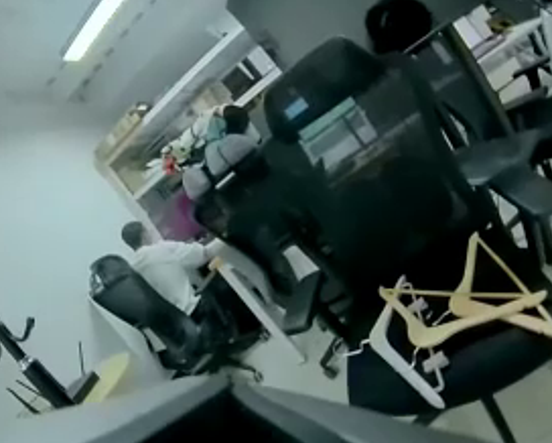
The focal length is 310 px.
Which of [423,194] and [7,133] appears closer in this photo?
[423,194]

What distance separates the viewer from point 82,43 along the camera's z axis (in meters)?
1.723

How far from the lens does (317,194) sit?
95.6 cm

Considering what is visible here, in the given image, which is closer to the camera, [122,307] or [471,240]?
[471,240]

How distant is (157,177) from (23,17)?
1.686 meters

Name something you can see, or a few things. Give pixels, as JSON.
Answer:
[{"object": "hangers", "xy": [475, 303]}]

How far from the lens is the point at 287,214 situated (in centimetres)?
118.1

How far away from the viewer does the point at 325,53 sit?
0.805m

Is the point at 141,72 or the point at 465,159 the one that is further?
the point at 141,72

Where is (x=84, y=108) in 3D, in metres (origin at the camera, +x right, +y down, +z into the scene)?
(-2.060, -1.244, 2.814)

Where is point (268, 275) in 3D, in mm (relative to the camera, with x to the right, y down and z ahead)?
(-29, 234, 1323)

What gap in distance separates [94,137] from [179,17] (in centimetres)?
147.7

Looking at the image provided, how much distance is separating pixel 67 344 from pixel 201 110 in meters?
2.062

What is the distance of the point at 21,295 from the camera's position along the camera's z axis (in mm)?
1258

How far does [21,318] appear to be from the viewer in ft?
3.933

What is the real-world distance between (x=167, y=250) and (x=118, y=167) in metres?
1.280

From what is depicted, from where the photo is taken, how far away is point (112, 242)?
2.158 m

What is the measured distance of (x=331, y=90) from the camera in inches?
33.19
